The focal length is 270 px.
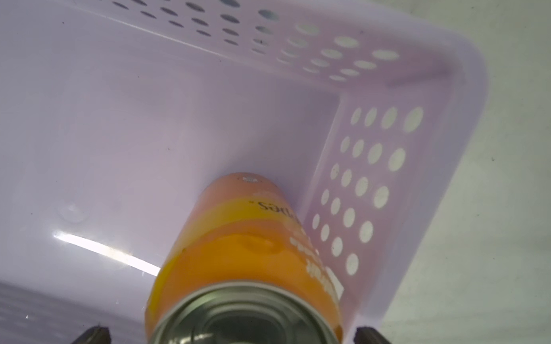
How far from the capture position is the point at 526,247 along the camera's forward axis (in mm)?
211

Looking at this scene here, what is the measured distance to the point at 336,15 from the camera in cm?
8.9

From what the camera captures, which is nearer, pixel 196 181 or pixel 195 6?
pixel 195 6

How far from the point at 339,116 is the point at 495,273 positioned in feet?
0.515

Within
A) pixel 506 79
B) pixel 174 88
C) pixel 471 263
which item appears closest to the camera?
pixel 174 88

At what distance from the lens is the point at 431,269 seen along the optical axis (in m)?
0.206

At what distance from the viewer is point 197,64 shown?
157 mm

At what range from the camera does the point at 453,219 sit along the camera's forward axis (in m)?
0.200

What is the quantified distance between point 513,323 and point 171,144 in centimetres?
27.6

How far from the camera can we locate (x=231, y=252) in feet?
0.239

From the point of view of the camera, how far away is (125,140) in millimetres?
159

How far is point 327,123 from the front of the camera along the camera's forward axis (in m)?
0.174

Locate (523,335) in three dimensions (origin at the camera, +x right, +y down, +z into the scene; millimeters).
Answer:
(183, 116, 227)

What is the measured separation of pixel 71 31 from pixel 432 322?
306 millimetres

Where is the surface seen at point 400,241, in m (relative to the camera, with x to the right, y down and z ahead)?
(0.044, 0.024, 0.104)

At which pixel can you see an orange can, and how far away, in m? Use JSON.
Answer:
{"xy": [244, 249], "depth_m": 0.074}

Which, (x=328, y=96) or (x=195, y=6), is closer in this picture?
(x=195, y=6)

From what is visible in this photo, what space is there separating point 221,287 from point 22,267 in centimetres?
20.0
